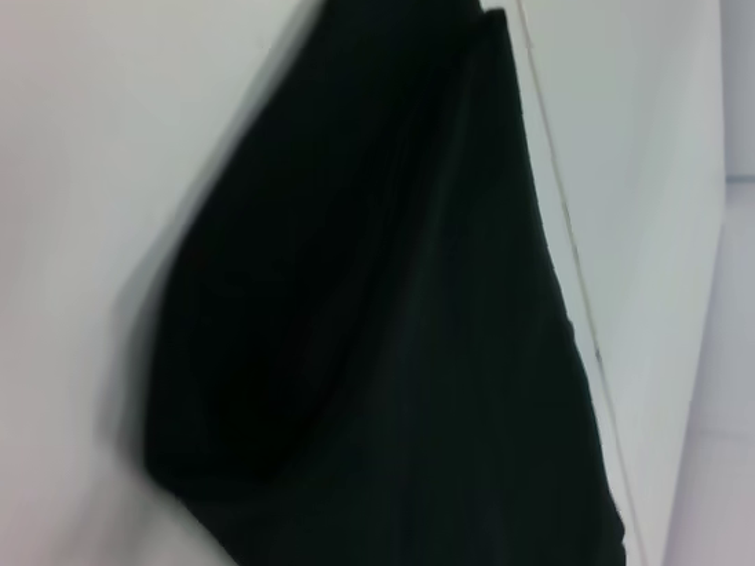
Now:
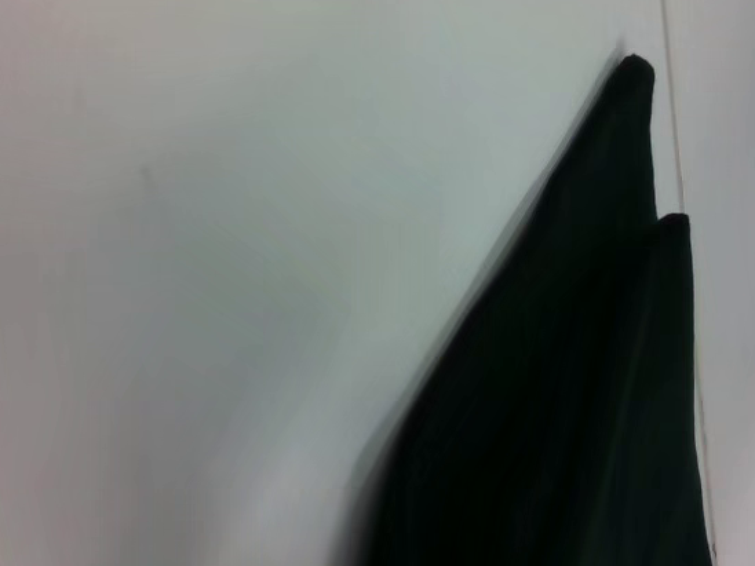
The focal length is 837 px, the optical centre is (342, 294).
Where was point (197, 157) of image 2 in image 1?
out of view
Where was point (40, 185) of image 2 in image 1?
out of view
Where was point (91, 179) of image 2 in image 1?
out of view
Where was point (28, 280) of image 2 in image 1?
out of view
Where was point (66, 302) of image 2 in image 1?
out of view
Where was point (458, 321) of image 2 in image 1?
[236, 142]
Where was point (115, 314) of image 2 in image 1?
out of view
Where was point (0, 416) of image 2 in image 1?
out of view
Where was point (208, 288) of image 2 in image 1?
out of view
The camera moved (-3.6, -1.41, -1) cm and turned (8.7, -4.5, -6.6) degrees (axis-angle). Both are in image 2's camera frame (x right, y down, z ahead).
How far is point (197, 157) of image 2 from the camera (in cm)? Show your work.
In image 1: out of view, so can't triangulate
Depth ≈ 13.1 cm
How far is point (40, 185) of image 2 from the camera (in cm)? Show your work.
In image 1: out of view, so can't triangulate
Depth ≈ 10.8 cm
